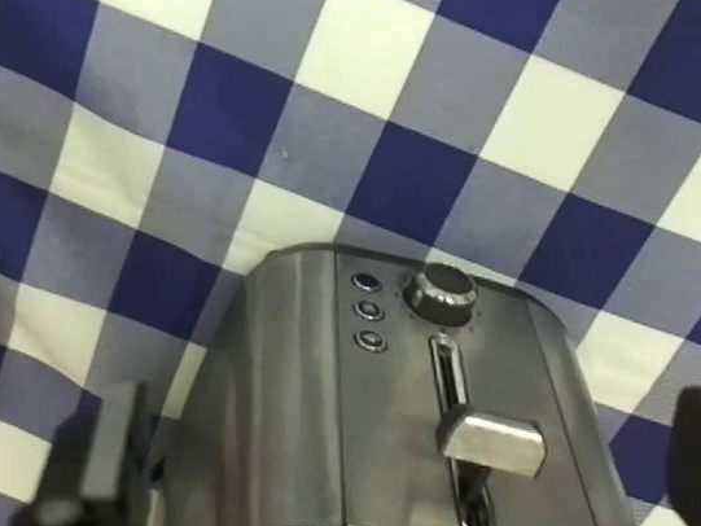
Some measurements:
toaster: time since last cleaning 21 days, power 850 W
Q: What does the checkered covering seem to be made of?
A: It seems to be made of fabric.
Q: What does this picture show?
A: A silver toaster with a knob, three buttons and a lever sits against a blue, grey and white checkered cloth.
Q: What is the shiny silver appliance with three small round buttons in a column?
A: A toaster
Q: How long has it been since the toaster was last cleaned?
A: The toaster was last cleaned 21 days ago.
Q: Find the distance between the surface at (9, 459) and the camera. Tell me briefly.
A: The surface at (9, 459) sits 0.462m from the camera.
